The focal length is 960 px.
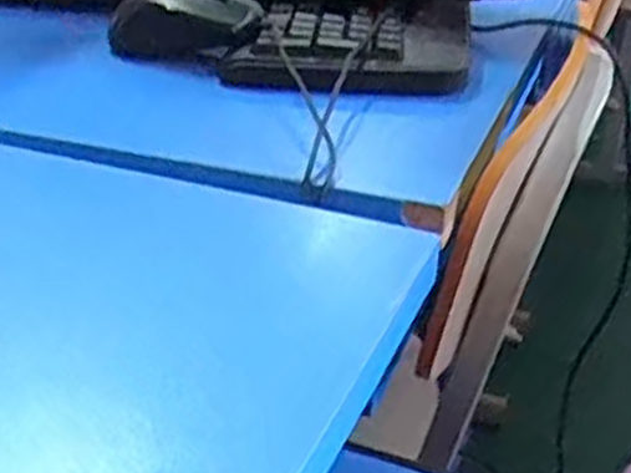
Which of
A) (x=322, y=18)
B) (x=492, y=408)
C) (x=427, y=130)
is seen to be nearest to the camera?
(x=427, y=130)

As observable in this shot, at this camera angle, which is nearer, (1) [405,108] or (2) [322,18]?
(1) [405,108]

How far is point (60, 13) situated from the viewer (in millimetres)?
727

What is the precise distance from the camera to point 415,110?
57.1 centimetres

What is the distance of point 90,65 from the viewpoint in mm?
641

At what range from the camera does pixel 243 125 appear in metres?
0.540

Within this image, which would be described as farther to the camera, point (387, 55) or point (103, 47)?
point (103, 47)

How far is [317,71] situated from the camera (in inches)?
22.50

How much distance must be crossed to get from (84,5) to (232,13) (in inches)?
6.62

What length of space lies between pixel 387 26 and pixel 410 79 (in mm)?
70

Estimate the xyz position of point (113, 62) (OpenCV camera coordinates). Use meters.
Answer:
(-0.134, -0.116, 0.637)

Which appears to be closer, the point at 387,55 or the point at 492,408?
the point at 387,55

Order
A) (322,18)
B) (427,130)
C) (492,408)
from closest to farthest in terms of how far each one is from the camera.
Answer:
(427,130)
(322,18)
(492,408)

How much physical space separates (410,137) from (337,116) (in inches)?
1.71

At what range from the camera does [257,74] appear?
1.921 ft

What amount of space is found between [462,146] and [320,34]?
129mm

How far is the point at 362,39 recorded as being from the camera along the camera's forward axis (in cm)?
60.8

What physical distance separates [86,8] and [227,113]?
0.744 ft

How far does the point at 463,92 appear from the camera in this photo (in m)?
0.589

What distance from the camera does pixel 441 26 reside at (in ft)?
2.128

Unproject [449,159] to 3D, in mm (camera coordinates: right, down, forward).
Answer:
(76, -43, 548)

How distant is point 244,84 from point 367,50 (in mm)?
78

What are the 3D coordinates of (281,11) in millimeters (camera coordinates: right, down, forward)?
(-23, -153, 655)
